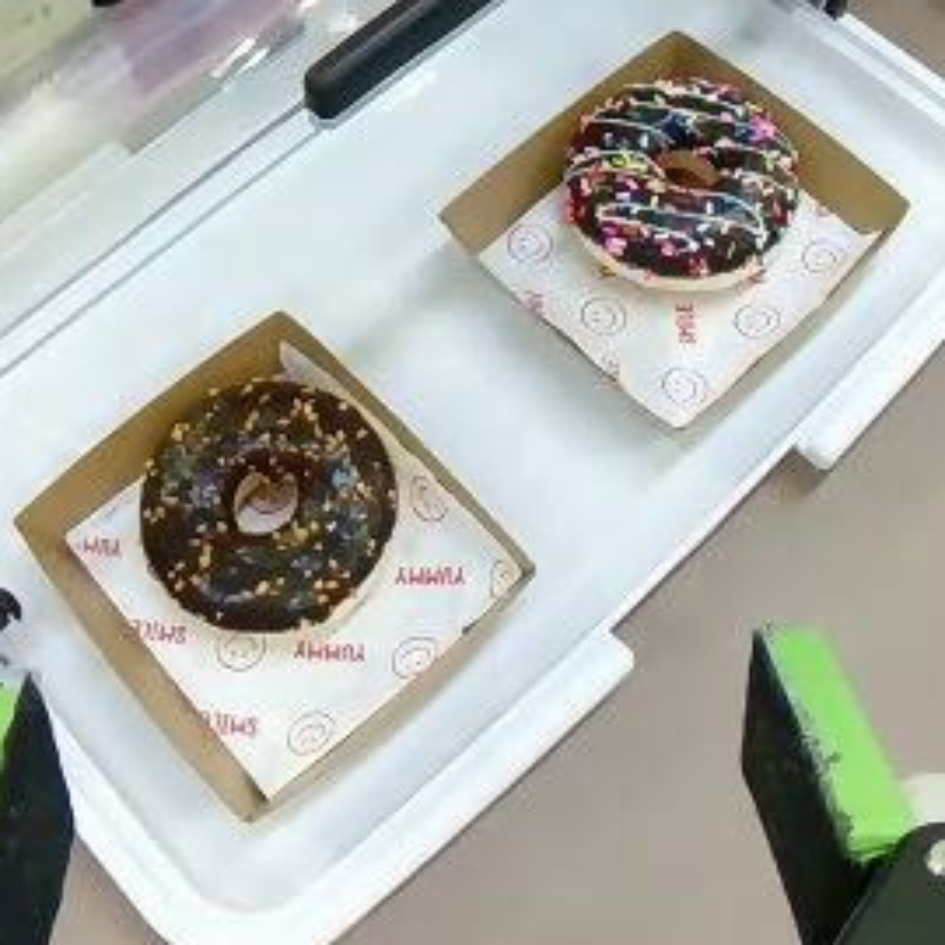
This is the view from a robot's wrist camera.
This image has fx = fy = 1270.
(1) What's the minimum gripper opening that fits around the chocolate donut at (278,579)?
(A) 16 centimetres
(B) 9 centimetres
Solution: (B) 9 centimetres
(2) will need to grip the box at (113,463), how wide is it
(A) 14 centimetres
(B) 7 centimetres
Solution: (A) 14 centimetres
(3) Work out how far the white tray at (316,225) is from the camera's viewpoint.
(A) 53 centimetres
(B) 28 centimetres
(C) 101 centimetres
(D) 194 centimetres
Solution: (A) 53 centimetres
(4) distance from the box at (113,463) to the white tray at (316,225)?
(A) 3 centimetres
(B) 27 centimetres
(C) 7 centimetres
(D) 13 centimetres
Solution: (D) 13 centimetres
